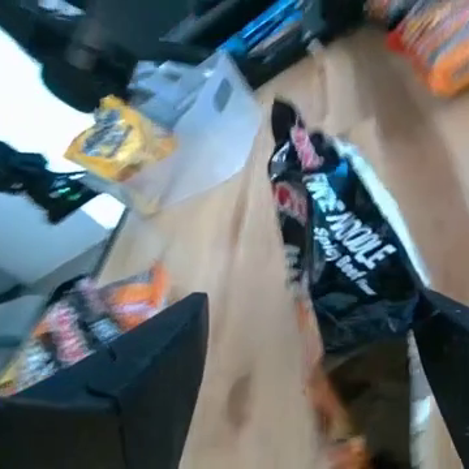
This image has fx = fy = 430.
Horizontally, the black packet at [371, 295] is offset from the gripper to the right.
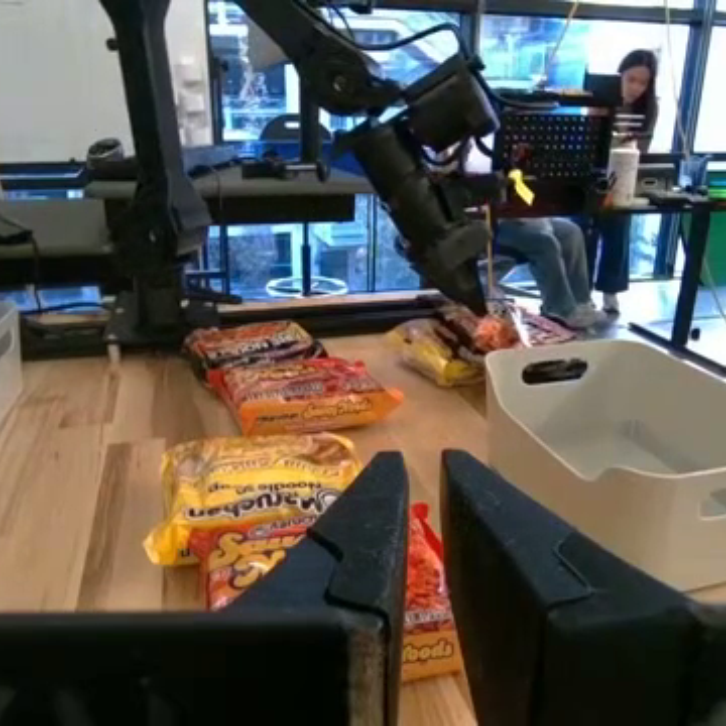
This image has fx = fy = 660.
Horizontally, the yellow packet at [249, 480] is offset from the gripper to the left.
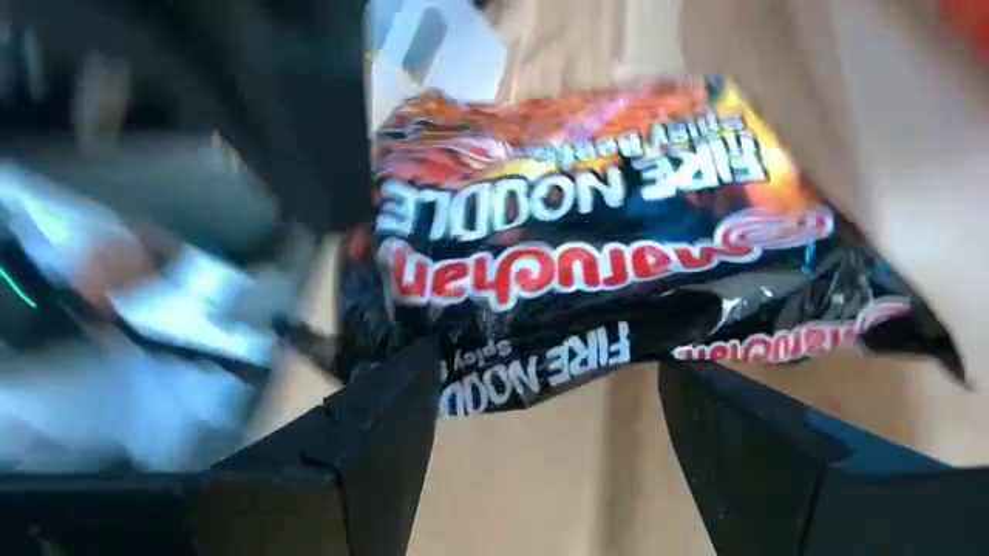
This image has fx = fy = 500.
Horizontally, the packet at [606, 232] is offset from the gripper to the right.
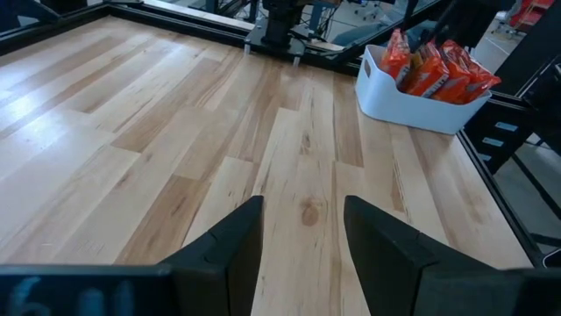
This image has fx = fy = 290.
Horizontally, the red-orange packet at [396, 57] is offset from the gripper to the right.
